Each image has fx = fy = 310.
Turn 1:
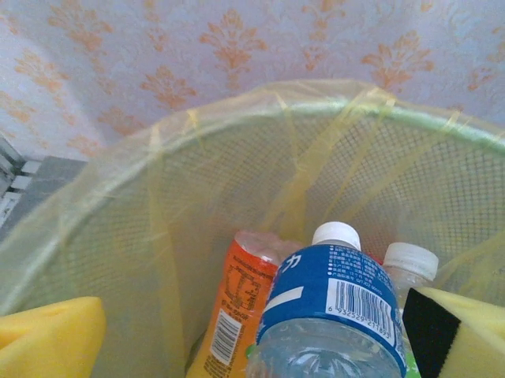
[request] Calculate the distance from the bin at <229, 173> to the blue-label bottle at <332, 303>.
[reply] Somewhere around 8.1 cm.
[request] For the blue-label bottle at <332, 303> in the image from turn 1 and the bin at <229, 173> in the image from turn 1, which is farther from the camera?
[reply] I think the bin.
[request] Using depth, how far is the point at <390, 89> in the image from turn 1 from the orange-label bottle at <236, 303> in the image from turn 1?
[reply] roughly 23.4 cm
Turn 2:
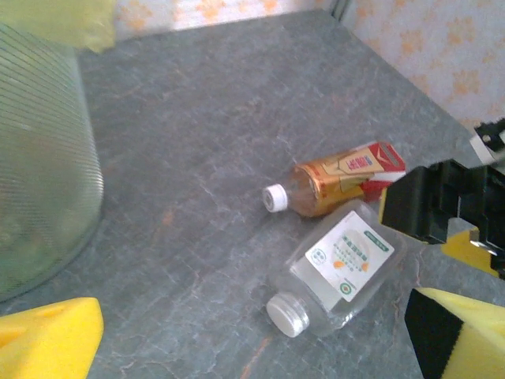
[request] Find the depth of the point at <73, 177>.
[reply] Around 24.5 cm.
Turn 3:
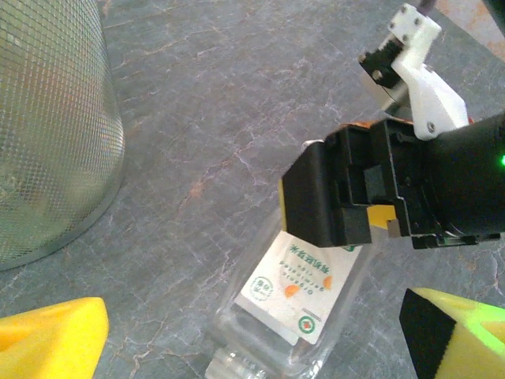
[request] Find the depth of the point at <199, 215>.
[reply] I'd estimate 29.6 cm.
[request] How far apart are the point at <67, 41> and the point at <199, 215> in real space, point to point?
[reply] The distance is about 17.6 cm.
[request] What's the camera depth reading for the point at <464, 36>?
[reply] The point at <464, 36> sits about 53.3 cm away.
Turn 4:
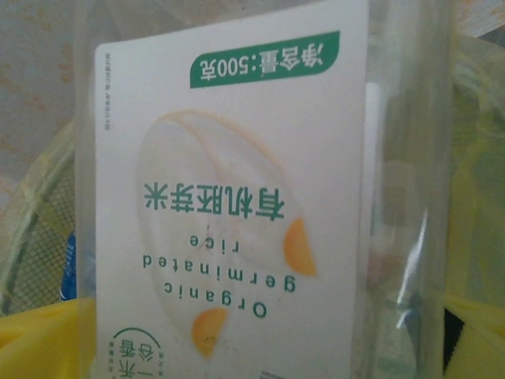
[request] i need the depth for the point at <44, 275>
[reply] 17.5 cm from the camera.
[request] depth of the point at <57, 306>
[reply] The depth is 8.5 cm.
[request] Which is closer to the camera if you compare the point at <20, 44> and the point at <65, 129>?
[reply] That's the point at <65, 129>.
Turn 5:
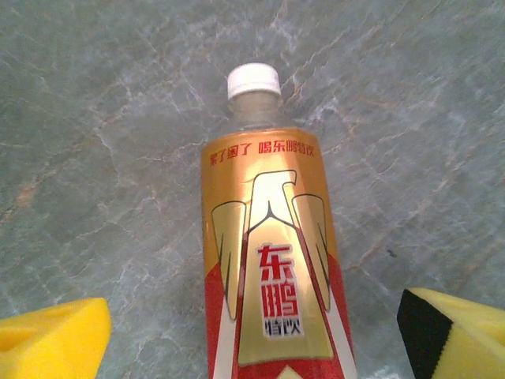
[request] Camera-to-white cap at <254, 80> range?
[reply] That's 16.6 cm.
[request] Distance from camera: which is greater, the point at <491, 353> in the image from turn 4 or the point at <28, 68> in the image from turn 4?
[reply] It's the point at <28, 68> in the image from turn 4.
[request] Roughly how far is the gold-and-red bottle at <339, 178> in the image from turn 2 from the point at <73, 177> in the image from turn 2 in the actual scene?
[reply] Approximately 26.8 cm.
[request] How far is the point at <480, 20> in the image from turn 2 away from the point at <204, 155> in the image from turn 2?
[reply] My estimate is 54.8 cm.
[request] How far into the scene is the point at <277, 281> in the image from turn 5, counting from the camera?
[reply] The camera is 12.9 cm from the point at <277, 281> in the image from turn 5.
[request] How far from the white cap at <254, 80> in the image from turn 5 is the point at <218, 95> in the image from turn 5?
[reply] Looks like 5.5 cm.
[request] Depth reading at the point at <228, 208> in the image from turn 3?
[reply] About 30.3 cm.
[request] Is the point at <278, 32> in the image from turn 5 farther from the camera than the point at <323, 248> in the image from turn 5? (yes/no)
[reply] Yes
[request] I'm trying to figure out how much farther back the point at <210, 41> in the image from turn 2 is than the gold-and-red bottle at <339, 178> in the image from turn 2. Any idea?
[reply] Something like 21.0 cm.
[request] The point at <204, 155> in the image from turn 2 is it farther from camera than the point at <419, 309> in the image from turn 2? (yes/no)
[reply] Yes
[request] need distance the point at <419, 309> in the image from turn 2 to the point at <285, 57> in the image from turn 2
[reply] Around 57.6 cm.
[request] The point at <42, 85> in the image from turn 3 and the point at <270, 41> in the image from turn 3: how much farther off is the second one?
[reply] Approximately 29.2 cm.
